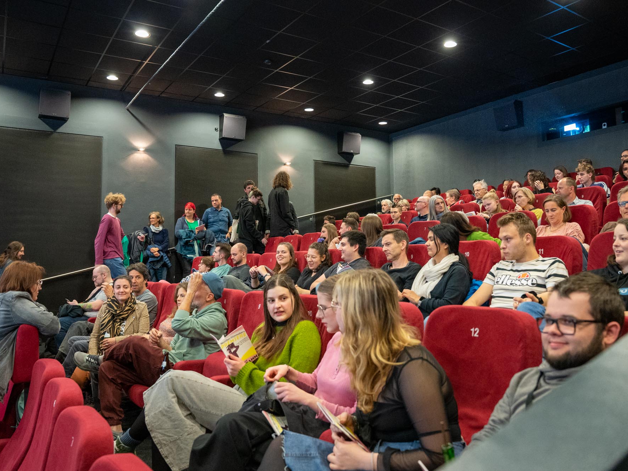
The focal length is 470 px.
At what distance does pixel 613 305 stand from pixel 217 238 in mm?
6765

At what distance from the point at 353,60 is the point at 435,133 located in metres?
3.88

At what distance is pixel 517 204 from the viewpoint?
5137 mm

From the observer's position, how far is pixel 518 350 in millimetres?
1570

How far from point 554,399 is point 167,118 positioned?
8.60 m

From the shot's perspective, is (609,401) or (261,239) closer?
(609,401)

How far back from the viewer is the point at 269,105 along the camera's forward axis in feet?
28.7

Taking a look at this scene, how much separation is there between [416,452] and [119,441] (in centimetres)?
158

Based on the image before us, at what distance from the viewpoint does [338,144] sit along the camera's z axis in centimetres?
1012

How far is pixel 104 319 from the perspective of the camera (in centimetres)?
334

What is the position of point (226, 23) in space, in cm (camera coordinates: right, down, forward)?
(-103, -249, 559)

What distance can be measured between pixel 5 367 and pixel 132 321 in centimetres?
91

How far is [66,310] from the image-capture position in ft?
13.9

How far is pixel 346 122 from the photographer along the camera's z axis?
1002cm

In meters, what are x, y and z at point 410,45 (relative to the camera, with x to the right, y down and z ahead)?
(1.27, -2.49, 6.19)

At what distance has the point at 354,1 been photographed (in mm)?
5096

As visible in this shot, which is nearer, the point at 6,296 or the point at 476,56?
the point at 6,296

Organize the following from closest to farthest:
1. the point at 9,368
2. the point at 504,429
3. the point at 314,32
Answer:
1. the point at 504,429
2. the point at 9,368
3. the point at 314,32

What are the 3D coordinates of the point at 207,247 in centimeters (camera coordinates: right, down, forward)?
(-165, 19, 739)

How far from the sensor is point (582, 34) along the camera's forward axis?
5.97 m

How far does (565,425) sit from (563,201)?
3.72m

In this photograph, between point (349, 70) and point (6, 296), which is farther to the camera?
point (349, 70)

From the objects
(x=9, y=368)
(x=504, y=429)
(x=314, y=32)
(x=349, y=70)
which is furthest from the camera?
(x=349, y=70)
